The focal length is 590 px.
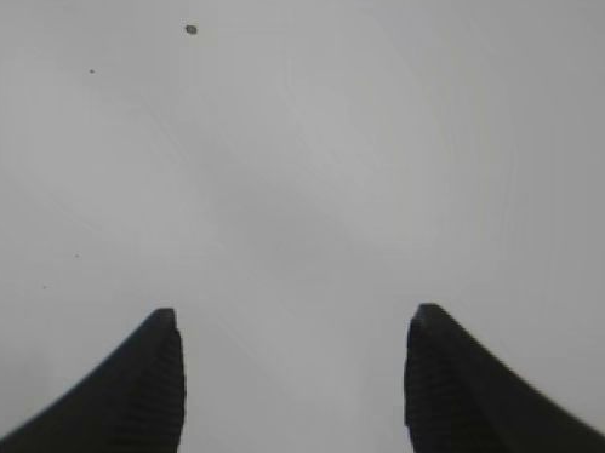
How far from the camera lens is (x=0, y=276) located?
32.5cm

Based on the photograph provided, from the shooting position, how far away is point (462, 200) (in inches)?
13.79

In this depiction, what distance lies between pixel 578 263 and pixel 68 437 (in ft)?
1.120

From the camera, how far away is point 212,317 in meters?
0.336

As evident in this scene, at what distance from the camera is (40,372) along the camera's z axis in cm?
32.7

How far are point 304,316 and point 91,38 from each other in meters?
0.197

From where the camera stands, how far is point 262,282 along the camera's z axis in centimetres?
33.8

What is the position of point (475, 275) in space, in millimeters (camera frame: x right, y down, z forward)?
(101, 29, 351)

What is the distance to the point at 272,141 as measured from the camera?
339mm

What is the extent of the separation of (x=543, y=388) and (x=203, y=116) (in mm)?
252

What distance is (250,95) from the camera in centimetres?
33.8

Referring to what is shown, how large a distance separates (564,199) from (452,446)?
29.8cm

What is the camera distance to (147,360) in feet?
0.313

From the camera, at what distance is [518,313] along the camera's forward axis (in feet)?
1.159

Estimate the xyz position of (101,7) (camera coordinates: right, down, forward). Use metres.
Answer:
(-0.113, -0.123, 0.330)

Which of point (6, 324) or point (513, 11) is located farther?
point (513, 11)

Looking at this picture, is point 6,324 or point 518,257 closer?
point 6,324

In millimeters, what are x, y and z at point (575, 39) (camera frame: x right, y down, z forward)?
(164, -113, 357)

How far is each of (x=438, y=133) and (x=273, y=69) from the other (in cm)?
10.4

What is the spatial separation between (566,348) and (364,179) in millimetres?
155
